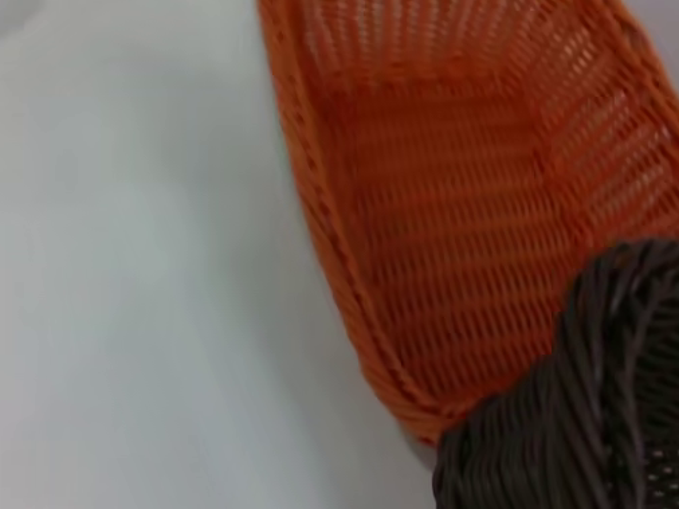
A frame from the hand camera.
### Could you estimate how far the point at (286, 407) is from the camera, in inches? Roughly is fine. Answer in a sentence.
The point at (286, 407) is at a depth of 16 inches.

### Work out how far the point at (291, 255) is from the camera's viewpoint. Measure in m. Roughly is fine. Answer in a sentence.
From where the picture was taken, the point at (291, 255) is about 0.44 meters away.

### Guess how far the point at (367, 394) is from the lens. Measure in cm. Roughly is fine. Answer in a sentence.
The point at (367, 394) sits 40 centimeters from the camera.

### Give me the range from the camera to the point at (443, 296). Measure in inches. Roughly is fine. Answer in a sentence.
The camera sees the point at (443, 296) at a depth of 17 inches.

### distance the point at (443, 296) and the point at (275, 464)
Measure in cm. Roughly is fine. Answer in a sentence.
The real-world distance between the point at (443, 296) and the point at (275, 464) is approximately 13 centimeters.

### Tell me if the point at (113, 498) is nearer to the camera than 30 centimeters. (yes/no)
no

